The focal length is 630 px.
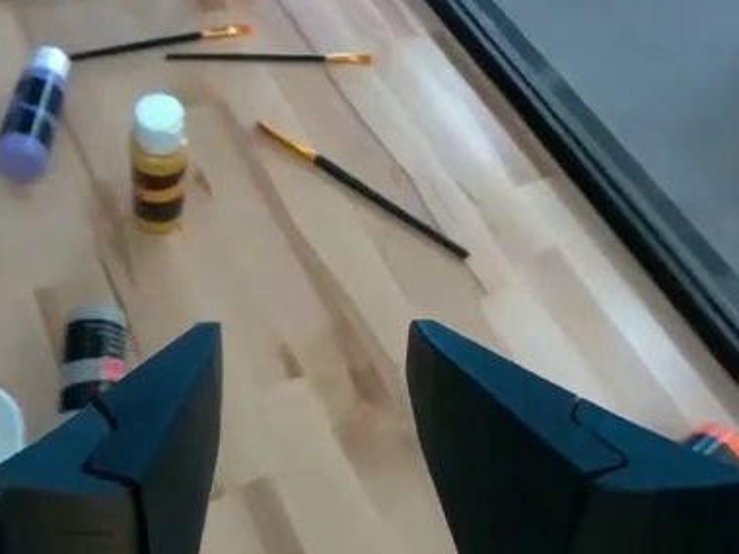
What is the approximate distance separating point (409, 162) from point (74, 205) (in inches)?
9.67

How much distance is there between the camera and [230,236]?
41.4 centimetres

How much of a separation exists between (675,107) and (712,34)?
1.510ft

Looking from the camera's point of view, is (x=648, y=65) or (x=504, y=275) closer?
(x=504, y=275)

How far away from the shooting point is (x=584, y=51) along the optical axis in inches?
80.99

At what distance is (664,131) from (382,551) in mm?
1900

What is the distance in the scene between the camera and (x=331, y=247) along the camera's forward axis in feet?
1.416

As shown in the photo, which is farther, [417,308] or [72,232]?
[417,308]

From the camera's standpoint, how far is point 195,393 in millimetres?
80

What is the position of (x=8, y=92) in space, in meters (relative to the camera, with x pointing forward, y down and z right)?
(0.418, -0.134, -0.260)

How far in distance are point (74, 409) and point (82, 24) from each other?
0.325 m

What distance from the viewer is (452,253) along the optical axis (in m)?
0.458

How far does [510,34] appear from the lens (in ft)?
6.594

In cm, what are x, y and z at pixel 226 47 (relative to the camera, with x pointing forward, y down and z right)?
(49.7, -18.7, -11.6)

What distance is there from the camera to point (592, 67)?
2.026 m

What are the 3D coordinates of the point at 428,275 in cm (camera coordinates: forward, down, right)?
(44.3, -0.2, 3.8)

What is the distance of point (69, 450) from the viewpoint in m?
0.060

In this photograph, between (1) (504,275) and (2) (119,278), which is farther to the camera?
(1) (504,275)

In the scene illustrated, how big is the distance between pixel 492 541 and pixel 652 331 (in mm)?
428

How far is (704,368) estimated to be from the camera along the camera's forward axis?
1.535 ft

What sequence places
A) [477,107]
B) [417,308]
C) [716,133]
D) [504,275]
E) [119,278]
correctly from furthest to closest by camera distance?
[716,133]
[477,107]
[504,275]
[417,308]
[119,278]

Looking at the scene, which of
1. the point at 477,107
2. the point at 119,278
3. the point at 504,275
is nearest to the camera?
the point at 119,278

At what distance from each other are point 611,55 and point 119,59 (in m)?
1.944
